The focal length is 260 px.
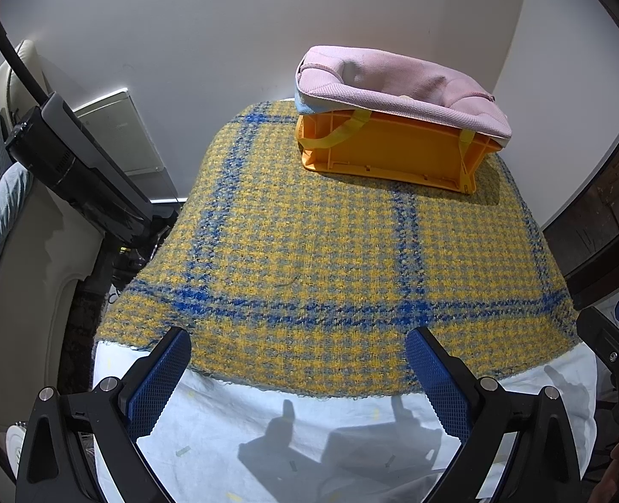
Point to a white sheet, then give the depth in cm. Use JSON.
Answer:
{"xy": [301, 435], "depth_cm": 21.7}

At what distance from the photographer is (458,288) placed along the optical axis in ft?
0.93

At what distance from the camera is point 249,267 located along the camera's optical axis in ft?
1.01

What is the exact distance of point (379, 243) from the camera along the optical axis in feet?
1.05

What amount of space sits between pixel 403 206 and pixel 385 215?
3.3 centimetres

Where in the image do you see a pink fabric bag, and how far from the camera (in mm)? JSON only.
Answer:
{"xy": [398, 90], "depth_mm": 347}

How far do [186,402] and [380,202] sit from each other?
350 mm

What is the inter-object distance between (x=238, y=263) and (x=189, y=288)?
2.72 inches

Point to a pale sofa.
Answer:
[12, 285]

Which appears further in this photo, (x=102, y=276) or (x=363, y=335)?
(x=102, y=276)

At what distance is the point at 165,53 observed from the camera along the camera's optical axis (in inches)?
17.48

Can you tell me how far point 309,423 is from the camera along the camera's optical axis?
8.78 inches

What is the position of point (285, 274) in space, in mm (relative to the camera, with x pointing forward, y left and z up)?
(302, 27, -27)

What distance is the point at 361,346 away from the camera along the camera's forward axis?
26.1 centimetres

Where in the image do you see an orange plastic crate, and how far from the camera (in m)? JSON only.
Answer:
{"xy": [390, 153], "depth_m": 0.343}

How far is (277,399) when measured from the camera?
236mm

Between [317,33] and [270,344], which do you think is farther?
[317,33]

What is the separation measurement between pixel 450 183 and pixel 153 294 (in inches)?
17.72

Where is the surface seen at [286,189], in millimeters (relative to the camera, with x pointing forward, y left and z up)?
(369, 32, 89)

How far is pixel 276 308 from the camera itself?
0.28m

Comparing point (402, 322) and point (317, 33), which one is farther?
point (317, 33)
